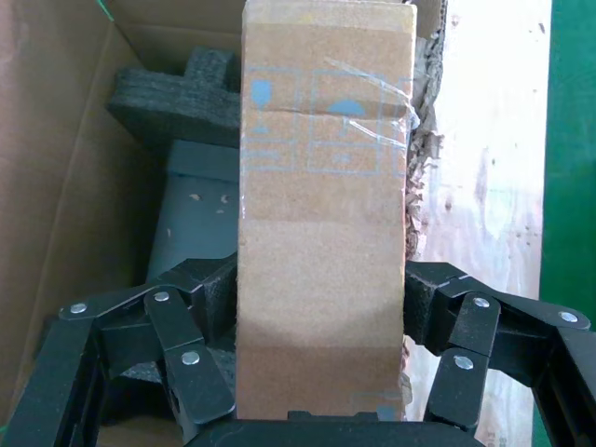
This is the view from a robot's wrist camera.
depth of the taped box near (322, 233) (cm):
12
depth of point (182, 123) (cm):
43
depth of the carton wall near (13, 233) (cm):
32
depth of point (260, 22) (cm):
12
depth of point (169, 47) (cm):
44
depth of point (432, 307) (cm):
12
